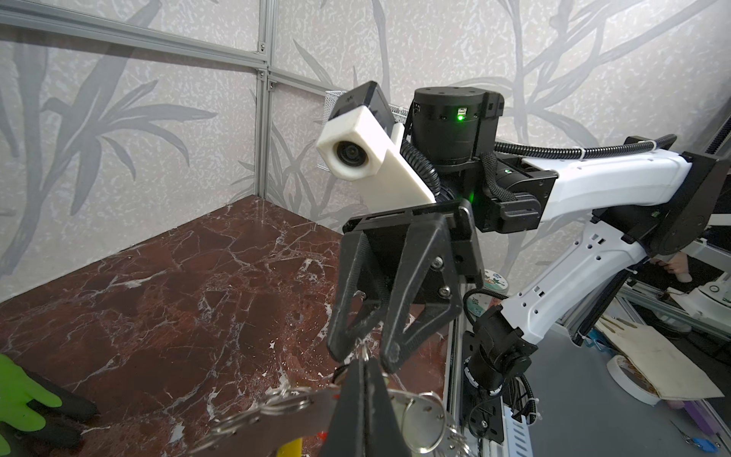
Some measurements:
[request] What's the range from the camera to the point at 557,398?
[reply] Somewhere near 20.0 in.
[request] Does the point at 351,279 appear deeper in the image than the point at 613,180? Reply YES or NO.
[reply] NO
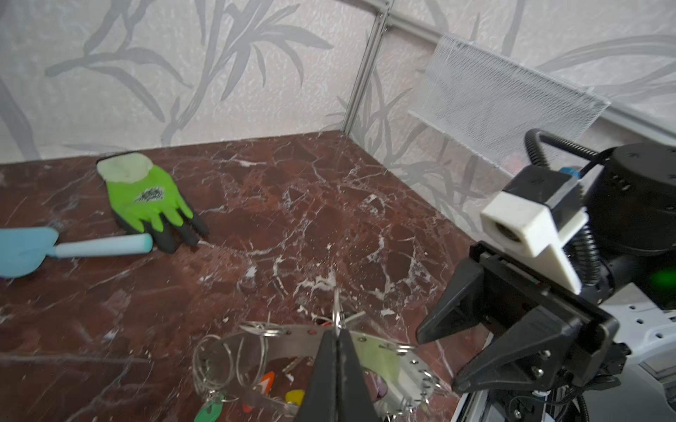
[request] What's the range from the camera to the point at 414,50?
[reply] Somewhere near 27.9 in.
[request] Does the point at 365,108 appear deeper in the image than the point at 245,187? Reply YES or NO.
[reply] YES
